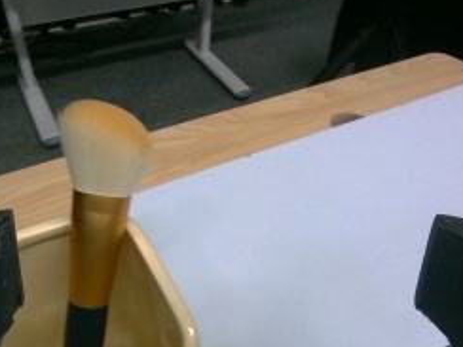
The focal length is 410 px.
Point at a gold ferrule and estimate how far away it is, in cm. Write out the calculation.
Position in the image: (97, 209)
Edges: (88, 308), (101, 195)
Size in the image = sqrt((101 - 88)^2 + (308 - 195)^2) = 114 px
Real size ≈ 4.5 cm
Depth = focal length * real size / size in the image = 410 * 4.5 / 114 = 16.2 cm
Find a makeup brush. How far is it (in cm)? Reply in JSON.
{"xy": [103, 133], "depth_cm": 14.1}
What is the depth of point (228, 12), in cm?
211.9
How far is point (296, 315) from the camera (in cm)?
26.6
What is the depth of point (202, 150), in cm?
41.2
